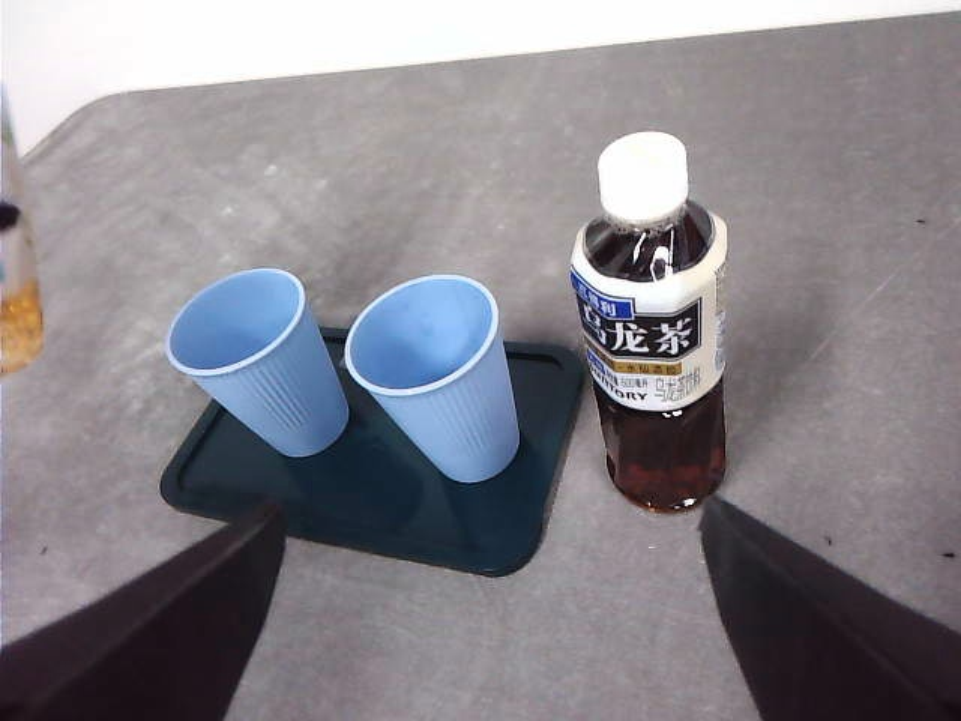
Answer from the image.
### Is 7 in more than the distance from the fingertips to the tray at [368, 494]? Reply YES or NO.
NO.

### What's the distance between the gripper's fingertips and the bottle at [649, 259] (inches)?
5.9 in.

### Forward distance along the tool axis, fingertips to the white cap (inches)?
5.3 in.

### Is the white cap leftward or rightward of the gripper?
Right.

### If I want the jaws centered on the white cap vertically in the wrist view, how far up or down do I go (inches)?
1.9 in up.

